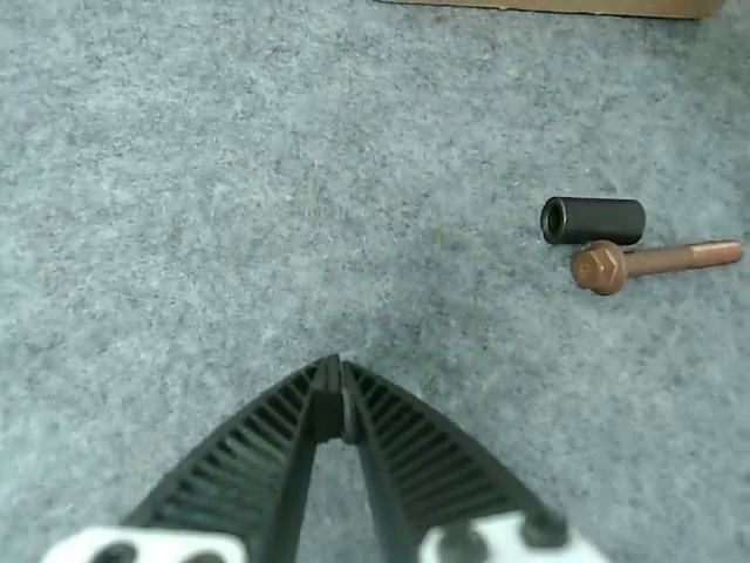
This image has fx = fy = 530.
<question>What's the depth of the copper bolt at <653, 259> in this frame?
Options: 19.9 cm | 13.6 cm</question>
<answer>19.9 cm</answer>
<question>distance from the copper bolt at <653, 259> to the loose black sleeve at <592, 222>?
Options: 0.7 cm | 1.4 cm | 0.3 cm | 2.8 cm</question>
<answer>2.8 cm</answer>
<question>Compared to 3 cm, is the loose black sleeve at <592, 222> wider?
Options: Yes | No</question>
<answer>No</answer>
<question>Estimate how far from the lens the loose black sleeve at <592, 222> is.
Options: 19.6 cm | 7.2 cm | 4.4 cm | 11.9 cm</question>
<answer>19.6 cm</answer>
